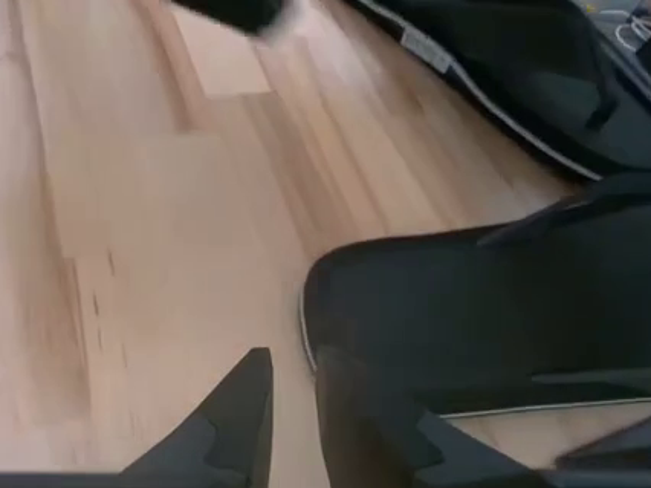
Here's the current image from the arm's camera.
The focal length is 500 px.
Operator question: how far should I jog the arm left/right and up/down to center on the strap @ (625, 191)? Answer in centimetres. -> 18.8cm right, 0.6cm up
Find the distance between the strap @ (625, 191) and the camera. Answer in centimetres. -> 26.4cm
In this image, is the thin black flip-flop @ (570, 306) less than 46cm from the tips of the fingers? -> yes
